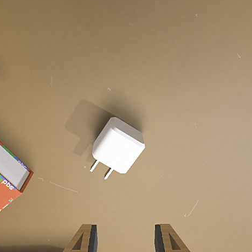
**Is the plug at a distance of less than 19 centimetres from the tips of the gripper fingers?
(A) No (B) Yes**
B

